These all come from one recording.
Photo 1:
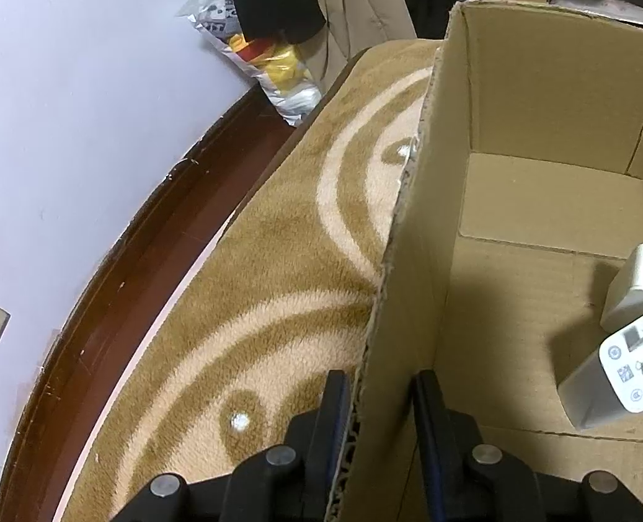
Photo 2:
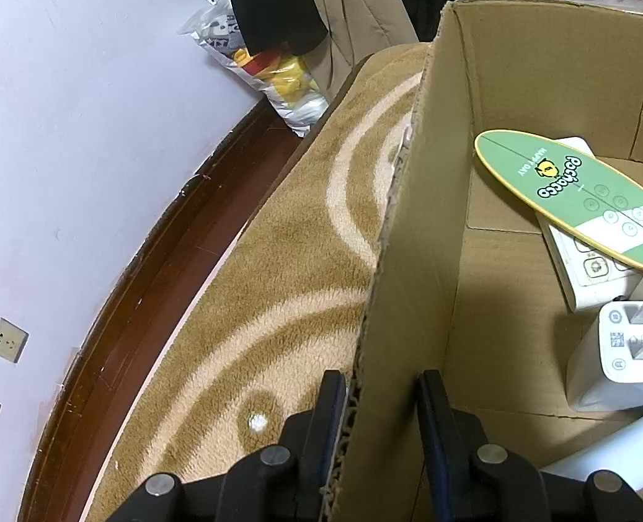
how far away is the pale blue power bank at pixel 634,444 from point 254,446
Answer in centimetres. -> About 18.8 cm.
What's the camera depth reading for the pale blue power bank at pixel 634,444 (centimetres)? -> About 9.4 cm.
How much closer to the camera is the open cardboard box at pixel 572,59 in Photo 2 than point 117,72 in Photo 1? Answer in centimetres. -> 57.4 cm.
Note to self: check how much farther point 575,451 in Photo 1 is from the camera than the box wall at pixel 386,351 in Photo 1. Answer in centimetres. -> About 3.8 cm.
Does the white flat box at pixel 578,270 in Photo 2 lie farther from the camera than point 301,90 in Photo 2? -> No.
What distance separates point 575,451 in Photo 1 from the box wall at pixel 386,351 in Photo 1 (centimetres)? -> About 11.9 cm.
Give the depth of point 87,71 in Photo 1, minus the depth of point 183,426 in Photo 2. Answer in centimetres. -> 44.1 cm.
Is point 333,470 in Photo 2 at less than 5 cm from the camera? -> No.
